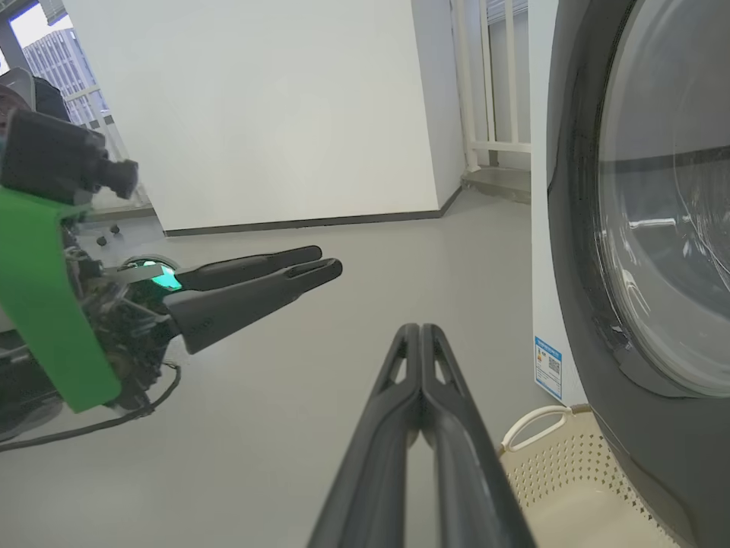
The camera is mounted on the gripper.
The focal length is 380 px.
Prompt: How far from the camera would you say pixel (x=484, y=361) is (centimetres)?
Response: Approximately 74.3 centimetres.

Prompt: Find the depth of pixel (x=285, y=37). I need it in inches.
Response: The depth is 64.4 inches.

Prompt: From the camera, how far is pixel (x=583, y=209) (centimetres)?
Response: I'd estimate 40.7 centimetres.

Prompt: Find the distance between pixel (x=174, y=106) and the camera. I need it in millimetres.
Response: 1990 millimetres.

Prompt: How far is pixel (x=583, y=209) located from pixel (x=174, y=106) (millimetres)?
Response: About 2146 millimetres apart.

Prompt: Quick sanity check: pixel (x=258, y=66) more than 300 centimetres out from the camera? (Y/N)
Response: N

